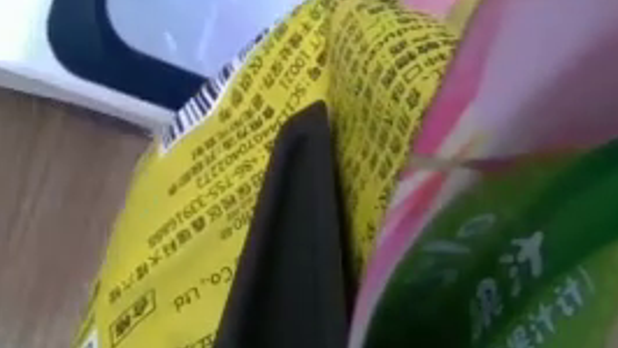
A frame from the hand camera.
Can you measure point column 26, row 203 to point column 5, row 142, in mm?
18
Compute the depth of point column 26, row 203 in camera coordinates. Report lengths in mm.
208
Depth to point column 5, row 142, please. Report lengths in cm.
20.0
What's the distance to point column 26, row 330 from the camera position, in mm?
216
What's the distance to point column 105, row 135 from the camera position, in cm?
22.3
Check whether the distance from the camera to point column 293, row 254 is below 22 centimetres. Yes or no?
yes
